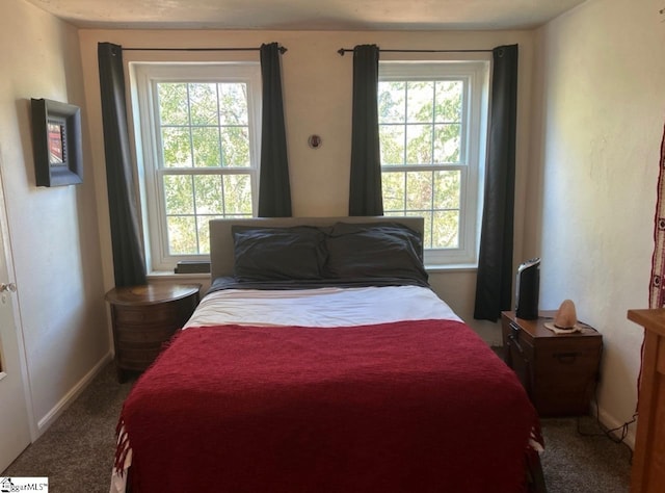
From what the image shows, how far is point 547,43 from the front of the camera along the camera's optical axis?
317 centimetres

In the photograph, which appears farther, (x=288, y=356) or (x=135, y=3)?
(x=135, y=3)

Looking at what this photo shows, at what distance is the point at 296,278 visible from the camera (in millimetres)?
2990

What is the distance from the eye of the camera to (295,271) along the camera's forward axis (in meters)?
3.00

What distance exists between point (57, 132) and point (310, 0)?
1.70m

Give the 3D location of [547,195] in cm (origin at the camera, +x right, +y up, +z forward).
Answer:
(149, 36, 321)

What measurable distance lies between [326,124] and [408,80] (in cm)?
72

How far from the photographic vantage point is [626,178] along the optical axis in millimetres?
2391

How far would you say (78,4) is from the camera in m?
2.66

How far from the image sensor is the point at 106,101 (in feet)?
10.4

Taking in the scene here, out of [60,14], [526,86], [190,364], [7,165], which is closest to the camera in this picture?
[190,364]

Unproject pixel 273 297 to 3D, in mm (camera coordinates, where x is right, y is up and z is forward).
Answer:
(-344, -301, 2701)

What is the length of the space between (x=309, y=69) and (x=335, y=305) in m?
1.79

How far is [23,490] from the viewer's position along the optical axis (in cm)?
209

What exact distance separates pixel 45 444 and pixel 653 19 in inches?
147

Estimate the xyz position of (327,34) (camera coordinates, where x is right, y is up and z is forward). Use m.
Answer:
(-0.03, 1.51, 3.30)

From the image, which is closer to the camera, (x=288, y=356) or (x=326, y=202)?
(x=288, y=356)

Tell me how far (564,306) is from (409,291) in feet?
2.90

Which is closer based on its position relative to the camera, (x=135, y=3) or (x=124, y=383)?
(x=135, y=3)

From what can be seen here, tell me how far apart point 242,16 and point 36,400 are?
2.59m

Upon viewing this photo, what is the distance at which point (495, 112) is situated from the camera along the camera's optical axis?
3.33 metres

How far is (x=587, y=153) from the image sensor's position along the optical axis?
2.72 metres

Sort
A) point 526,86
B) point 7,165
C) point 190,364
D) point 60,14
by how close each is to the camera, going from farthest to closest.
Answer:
point 526,86 > point 60,14 > point 7,165 > point 190,364
